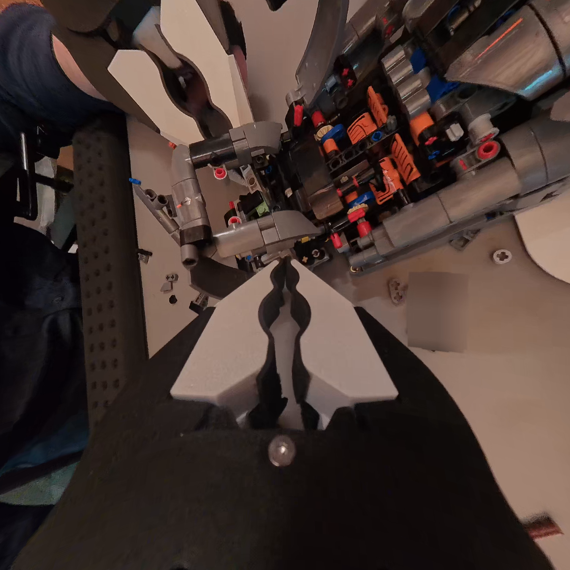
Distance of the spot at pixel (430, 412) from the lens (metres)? 0.060
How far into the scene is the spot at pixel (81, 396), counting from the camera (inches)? 14.1
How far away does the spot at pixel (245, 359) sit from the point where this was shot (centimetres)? 7.3
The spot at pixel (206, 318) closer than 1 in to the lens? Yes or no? no
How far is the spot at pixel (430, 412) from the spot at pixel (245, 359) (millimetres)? 51
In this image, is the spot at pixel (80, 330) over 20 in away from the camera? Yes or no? no
